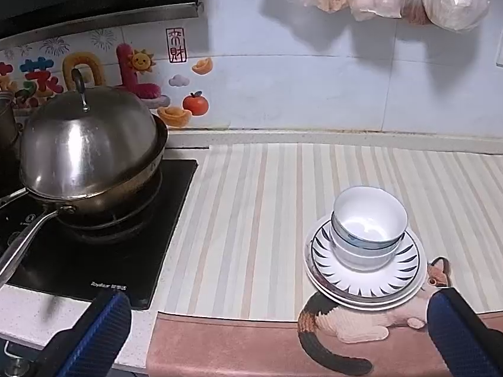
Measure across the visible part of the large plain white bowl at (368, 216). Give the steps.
True size ≈ 11.3 cm
Edge pixels: (331, 217), (407, 217)
Size in pixels = 407 − 331 = 76 px
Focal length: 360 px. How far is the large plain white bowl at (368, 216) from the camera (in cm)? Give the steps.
Distance = focal length × true size / size in pixels = 360 × 11.3 / 76 = 53.5 cm
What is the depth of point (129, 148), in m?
0.559
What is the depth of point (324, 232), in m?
0.586
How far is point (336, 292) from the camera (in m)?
0.496
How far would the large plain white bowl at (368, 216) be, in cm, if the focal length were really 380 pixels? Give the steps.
Distance = focal length × true size / size in pixels = 380 × 11.3 / 76 = 56.5 cm
